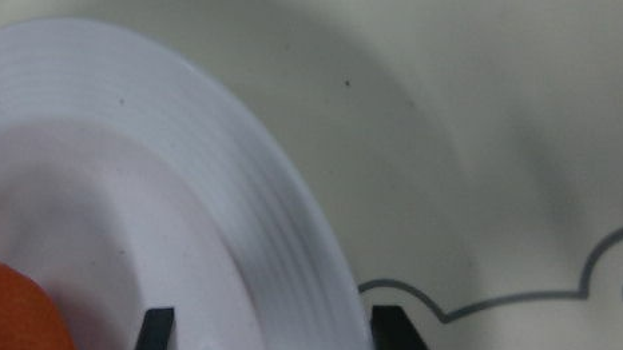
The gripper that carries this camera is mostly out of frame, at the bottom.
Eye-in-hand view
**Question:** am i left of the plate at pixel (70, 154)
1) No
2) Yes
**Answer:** 1

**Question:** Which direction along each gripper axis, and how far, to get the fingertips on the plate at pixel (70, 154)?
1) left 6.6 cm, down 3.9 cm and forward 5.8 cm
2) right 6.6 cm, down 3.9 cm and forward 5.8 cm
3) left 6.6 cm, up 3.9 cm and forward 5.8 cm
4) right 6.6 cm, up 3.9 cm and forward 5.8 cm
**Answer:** 3

